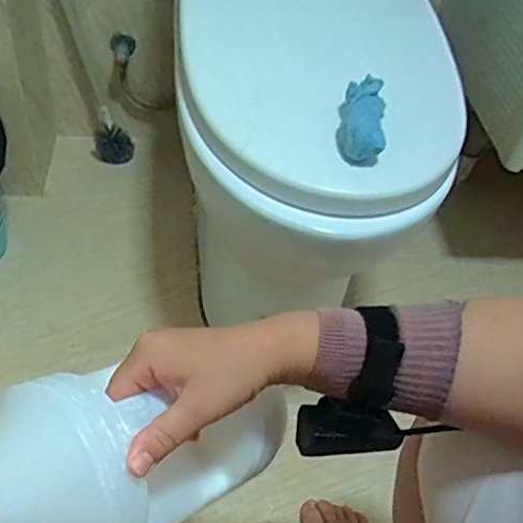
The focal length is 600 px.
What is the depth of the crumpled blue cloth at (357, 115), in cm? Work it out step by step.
Edge pixels: (367, 75), (367, 167)
Real size ≈ 10.1 cm
Size in the image = 167 - 75 = 92 px
Distance from the camera = focal length · real size / size in the image = 600 · 10.1 / 92 = 65.9 cm
